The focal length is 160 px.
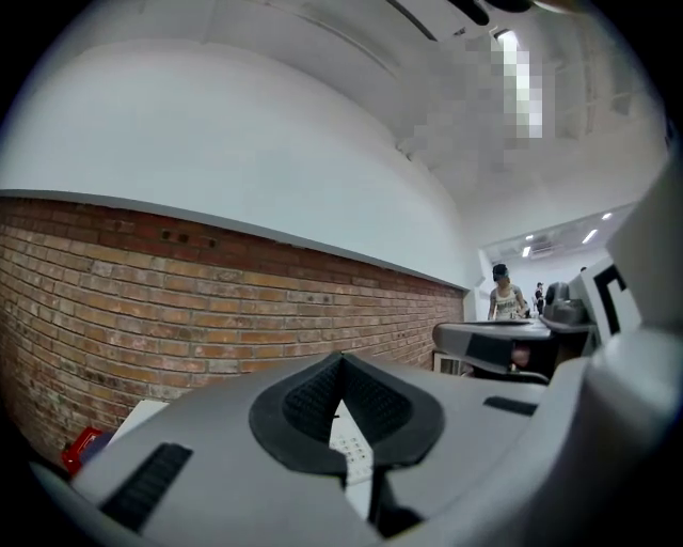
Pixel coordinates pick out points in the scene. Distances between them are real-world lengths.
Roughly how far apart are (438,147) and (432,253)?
64.54 inches

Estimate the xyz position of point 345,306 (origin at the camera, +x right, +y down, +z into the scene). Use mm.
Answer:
(21, 177, 859)

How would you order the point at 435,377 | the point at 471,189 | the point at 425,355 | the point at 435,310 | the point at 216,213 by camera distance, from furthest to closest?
the point at 471,189 → the point at 435,310 → the point at 425,355 → the point at 216,213 → the point at 435,377

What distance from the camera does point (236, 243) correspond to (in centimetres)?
59.3

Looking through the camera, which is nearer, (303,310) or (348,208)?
(303,310)

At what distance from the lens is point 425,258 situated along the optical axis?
123.7cm

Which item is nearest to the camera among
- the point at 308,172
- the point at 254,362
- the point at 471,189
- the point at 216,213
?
the point at 216,213

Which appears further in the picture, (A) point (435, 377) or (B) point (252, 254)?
(B) point (252, 254)

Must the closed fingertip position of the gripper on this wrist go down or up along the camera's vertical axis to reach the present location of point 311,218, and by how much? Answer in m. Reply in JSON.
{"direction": "up", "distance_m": 0.287}

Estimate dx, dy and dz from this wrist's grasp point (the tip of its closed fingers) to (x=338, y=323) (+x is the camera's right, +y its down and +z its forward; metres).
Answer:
(-0.021, 0.206, 0.707)

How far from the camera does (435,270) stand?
133.4 centimetres

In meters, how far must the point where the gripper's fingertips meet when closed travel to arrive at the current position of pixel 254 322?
0.607

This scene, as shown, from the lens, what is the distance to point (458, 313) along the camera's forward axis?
201.6 cm

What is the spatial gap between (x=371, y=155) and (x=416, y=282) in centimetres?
112.3

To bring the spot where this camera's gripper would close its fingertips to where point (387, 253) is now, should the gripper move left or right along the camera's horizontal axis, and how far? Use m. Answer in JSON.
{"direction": "right", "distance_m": 0.268}

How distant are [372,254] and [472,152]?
2.492 metres

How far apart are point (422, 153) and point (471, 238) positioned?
5.678 ft

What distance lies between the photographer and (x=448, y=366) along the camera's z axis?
5.134 feet

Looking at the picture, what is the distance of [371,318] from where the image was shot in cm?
95.9

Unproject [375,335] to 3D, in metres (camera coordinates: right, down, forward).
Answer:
(0.210, 0.389, 0.952)

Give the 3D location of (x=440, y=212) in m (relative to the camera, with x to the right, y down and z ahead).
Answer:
(1.255, -0.780, 1.788)

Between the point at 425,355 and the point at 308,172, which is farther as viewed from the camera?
the point at 425,355

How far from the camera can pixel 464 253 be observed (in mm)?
2241

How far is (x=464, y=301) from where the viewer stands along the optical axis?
7.470 ft

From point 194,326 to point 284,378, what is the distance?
2.106 ft

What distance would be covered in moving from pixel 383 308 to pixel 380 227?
525 mm

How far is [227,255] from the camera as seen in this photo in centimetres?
56.5
